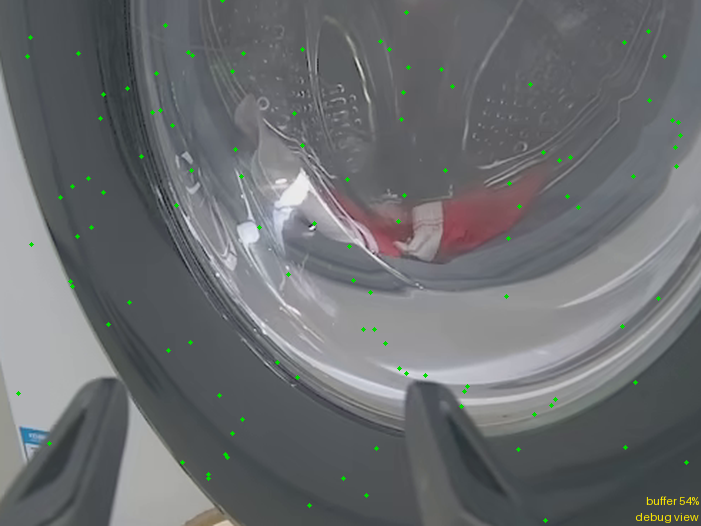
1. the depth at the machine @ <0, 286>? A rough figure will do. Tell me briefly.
Roughly 49 cm.
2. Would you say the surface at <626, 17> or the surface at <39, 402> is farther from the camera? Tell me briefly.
The more distant is the surface at <39, 402>.
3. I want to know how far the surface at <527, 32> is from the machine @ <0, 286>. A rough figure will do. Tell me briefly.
39 cm
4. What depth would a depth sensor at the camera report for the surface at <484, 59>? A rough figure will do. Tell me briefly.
Around 44 cm.
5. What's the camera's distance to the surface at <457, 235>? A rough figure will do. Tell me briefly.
About 48 cm from the camera.
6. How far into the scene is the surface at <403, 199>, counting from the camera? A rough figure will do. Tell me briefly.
Depth: 48 cm.
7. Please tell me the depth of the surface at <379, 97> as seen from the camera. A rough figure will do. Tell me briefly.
Roughly 46 cm from the viewpoint.
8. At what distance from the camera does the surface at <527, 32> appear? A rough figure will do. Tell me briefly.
About 43 cm.
